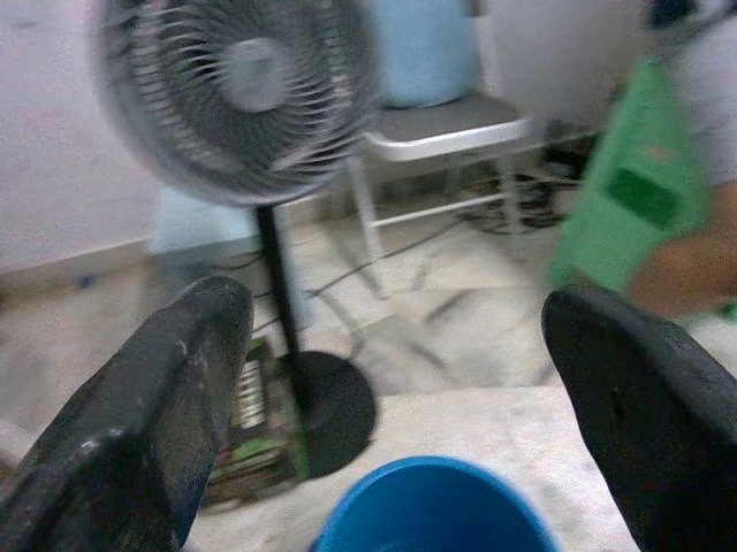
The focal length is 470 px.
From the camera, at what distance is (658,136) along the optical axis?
33.61 inches

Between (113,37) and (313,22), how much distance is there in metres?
0.173

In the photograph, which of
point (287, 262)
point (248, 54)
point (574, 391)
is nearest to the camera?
point (574, 391)

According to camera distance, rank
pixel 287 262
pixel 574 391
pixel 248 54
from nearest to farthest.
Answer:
pixel 574 391, pixel 248 54, pixel 287 262

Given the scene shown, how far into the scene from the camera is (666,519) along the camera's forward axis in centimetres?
6.5

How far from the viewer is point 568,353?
0.305 ft

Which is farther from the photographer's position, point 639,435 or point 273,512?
point 273,512

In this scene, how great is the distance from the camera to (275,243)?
0.681m

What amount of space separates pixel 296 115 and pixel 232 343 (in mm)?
421

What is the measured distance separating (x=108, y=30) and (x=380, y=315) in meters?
0.825

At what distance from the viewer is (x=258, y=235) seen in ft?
2.210

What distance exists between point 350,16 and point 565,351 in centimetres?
44.1

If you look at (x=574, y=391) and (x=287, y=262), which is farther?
(x=287, y=262)

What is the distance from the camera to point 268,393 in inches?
30.57

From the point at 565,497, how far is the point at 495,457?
127 millimetres

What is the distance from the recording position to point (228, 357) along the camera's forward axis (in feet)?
0.277

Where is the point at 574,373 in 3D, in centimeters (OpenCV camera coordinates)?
(4.0, 1.9, 9.1)

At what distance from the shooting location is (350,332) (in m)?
1.075

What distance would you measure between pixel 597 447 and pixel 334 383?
0.896 meters

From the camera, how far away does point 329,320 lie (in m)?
1.110

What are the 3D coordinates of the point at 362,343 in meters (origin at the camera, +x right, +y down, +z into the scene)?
(-0.018, 0.150, 1.050)

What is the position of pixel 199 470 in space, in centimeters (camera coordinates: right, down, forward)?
(-2.7, 3.1, 7.3)

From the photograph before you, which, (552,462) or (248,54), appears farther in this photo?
(552,462)
